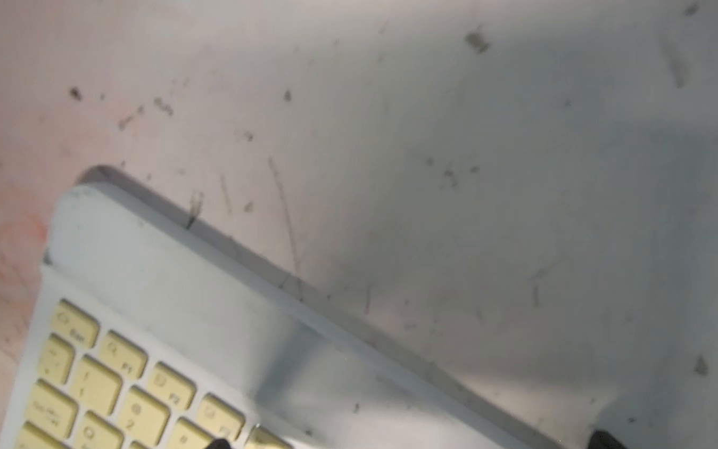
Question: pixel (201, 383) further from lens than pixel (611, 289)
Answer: Yes.

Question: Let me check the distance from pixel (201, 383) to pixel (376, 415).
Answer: About 6 cm.

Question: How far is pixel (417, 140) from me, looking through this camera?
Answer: It's about 9 cm away.

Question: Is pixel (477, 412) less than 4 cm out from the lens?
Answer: No.

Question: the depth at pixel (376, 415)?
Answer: Roughly 10 cm from the viewpoint.

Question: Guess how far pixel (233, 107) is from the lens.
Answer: Its depth is about 10 cm.

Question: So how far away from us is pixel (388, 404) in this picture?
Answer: That's 10 cm.

